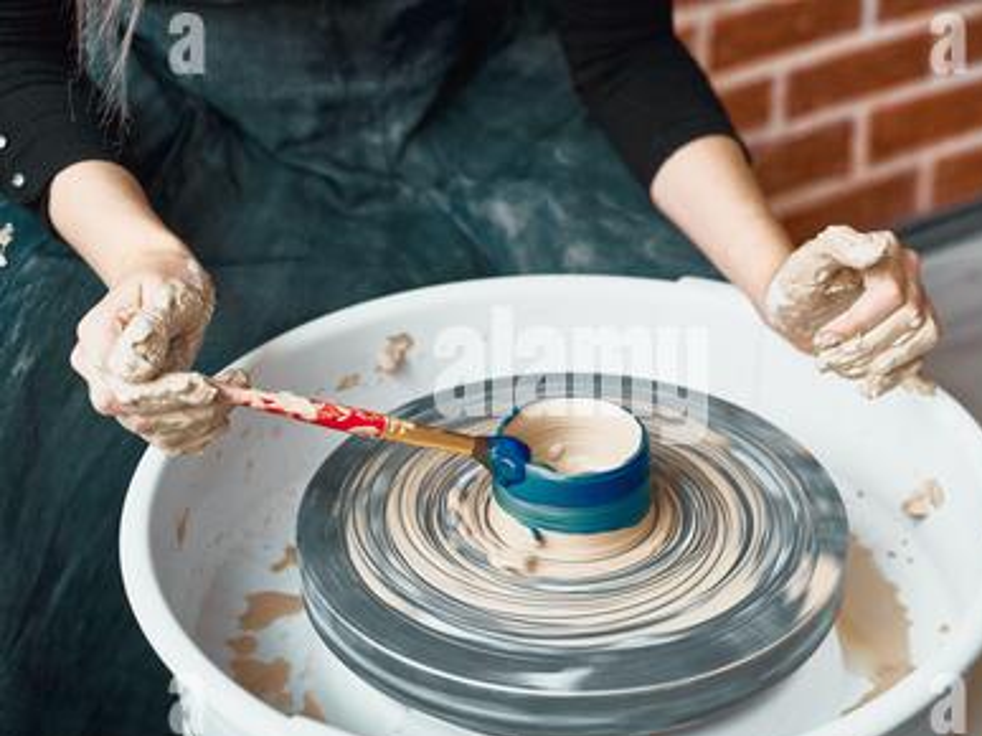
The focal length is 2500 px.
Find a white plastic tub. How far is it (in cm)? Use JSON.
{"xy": [541, 331], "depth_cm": 159.3}
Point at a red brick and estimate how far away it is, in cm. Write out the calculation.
Position in the image: (858, 72)
Opposite edges: (787, 102), (929, 49)
Span in the image = √((929 − 787)² + (102 − 49)²) = 152 px
Physical span ≈ 14.5 cm
Depth = focal length × physical span ÷ span in the image = 2500 × 14.5 ÷ 152 = 238.5 cm
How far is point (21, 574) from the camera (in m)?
1.531
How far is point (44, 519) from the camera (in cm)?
153.9
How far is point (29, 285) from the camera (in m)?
1.557
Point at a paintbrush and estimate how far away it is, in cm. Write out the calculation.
Position in the image: (386, 427)
Opposite edges: (214, 384), (529, 460)
Span in the image = √((529 − 214)² + (460 − 384)²) = 324 px
Physical span ≈ 18.0 cm
Depth = focal length × physical span ÷ span in the image = 2500 × 18.0 ÷ 324 = 138.9 cm
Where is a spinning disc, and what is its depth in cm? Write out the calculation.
Position in the image: (577, 595)
Opposite edges: (303, 579), (841, 564)
Span in the image = √((841 − 303)² + (579 − 564)²) = 538 px
Physical span ≈ 29.5 cm
Depth = focal length × physical span ÷ span in the image = 2500 × 29.5 ÷ 538 = 137.1 cm
